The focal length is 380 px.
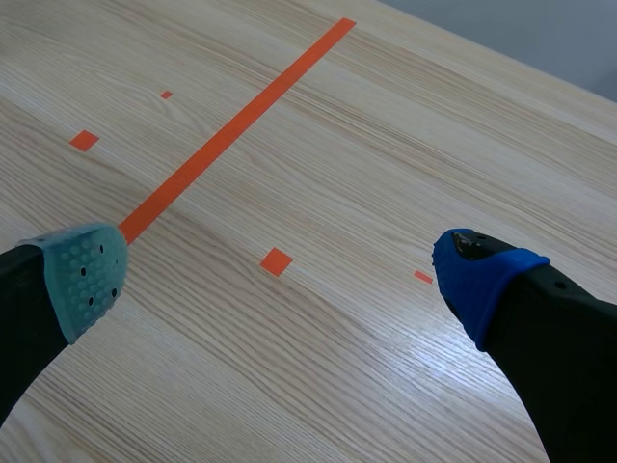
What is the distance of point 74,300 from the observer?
0.091m

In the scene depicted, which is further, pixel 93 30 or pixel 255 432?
pixel 93 30

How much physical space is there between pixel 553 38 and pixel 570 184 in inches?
41.82

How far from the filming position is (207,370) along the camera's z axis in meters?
0.267

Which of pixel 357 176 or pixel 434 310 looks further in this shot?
pixel 357 176

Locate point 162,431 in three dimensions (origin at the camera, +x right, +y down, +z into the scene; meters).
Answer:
(-0.100, 0.134, 0.247)

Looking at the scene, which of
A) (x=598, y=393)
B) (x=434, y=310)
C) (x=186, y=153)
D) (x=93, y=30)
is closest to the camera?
(x=598, y=393)

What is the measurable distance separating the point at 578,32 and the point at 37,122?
1409 millimetres

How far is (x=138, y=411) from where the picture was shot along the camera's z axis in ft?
0.823

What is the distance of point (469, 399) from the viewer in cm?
27.4

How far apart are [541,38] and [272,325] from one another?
1.323m

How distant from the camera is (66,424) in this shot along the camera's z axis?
0.797 ft

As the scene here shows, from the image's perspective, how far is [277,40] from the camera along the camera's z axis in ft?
1.447

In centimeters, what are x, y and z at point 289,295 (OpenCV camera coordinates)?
(-1.9, 5.2, 29.9)

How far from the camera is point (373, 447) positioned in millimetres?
254

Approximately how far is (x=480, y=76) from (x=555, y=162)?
136 mm

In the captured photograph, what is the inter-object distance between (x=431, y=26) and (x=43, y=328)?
535 millimetres

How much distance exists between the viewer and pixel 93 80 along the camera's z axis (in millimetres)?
385

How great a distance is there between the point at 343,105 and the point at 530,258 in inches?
13.62

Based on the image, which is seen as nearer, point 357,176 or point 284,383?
point 284,383

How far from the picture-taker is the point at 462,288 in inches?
3.86

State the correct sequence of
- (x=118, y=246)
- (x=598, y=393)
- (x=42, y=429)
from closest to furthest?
(x=598, y=393), (x=118, y=246), (x=42, y=429)

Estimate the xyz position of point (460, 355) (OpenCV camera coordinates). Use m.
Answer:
(0.112, 0.097, 0.288)
